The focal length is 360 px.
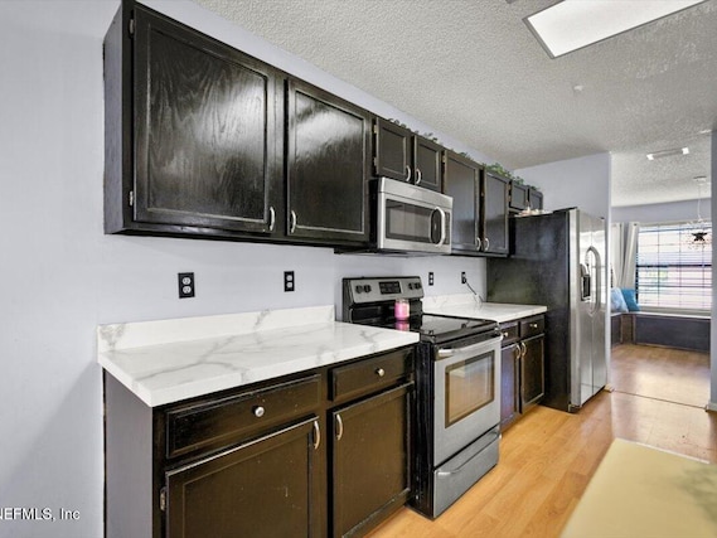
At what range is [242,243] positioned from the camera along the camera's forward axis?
1812 millimetres

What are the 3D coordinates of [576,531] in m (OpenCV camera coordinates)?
(0.32, 0.39, 0.55)

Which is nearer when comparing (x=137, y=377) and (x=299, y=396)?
(x=137, y=377)

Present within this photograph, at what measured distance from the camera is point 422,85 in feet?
8.16

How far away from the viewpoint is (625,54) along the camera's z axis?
2153 millimetres

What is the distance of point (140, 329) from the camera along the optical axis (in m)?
1.46

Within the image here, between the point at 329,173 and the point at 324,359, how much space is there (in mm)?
928

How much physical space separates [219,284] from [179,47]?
98cm

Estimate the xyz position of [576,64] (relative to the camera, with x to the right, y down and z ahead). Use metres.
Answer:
(1.31, -1.24, 2.25)

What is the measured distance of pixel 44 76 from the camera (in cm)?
129

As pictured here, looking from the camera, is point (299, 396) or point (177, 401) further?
point (299, 396)

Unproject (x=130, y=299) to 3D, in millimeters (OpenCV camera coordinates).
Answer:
(-943, 125, 1455)

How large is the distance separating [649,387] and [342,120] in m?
4.29

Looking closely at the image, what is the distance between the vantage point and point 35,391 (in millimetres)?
1256

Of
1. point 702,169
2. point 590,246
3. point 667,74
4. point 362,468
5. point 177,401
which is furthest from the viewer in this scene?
point 702,169

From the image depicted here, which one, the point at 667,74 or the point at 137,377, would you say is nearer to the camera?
the point at 137,377

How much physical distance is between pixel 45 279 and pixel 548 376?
3.62 metres

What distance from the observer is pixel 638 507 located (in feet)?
2.01

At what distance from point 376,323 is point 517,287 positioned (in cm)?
187

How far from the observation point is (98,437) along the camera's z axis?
1.38 m

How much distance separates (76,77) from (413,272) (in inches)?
91.0

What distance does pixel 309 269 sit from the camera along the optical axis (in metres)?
2.11

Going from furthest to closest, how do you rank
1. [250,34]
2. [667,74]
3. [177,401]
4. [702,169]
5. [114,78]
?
1. [702,169]
2. [667,74]
3. [250,34]
4. [114,78]
5. [177,401]
